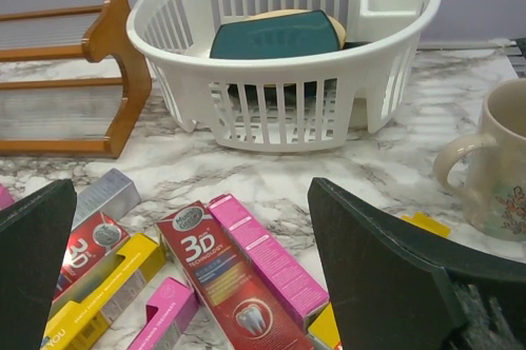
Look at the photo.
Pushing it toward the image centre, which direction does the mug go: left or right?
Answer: left
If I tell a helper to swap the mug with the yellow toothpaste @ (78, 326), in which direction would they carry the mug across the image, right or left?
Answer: left
